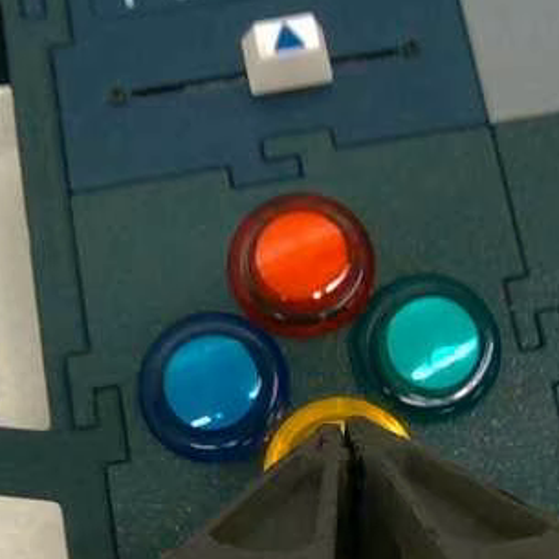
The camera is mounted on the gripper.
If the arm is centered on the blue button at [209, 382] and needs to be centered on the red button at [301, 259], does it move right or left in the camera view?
right

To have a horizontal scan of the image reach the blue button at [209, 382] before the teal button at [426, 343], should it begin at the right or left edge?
left

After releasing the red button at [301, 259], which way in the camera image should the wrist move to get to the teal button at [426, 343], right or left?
right

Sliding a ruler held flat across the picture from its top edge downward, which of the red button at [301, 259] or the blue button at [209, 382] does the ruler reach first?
the red button

